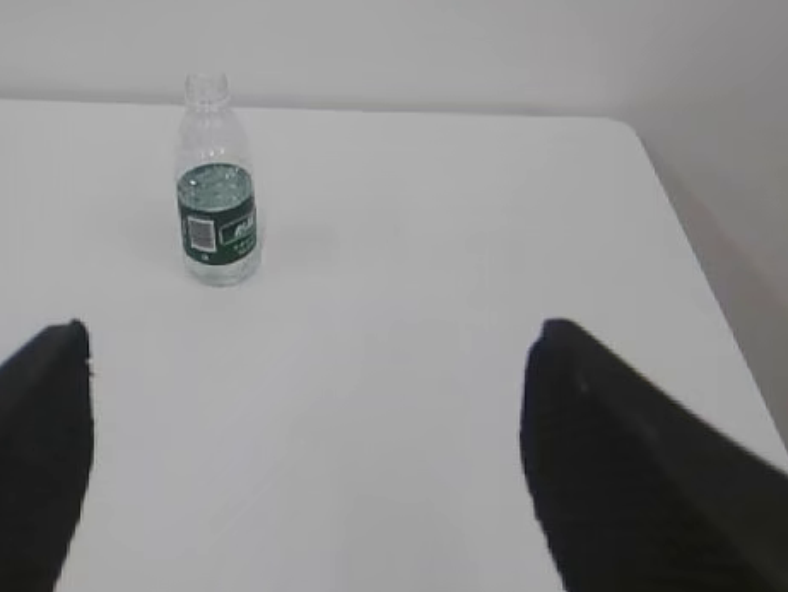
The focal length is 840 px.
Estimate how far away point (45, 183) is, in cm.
76.6
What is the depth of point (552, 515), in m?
0.11
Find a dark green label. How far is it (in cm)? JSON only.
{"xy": [217, 238], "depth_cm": 62.7}
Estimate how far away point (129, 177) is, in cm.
77.4
